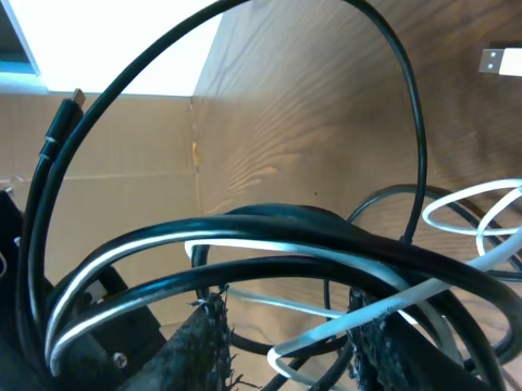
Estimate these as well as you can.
What's the left-right separation from the fingertips to the connector at pixel (508,61)? Give it in centimetres. A rough figure will do. Don't use digits.

Right: twelve centimetres

In gripper-forward terms, how far away is the connector at pixel (508,61) from the tips? Give it in centimetres. A rough figure will do. Don't use digits.

Thirteen centimetres

Up or down, and how much, to bring the fingers in line with the connector at pixel (508,61) in the wrist camera picture? Give it in centimetres. A rough figure will do. Don't use digits.

Up: six centimetres

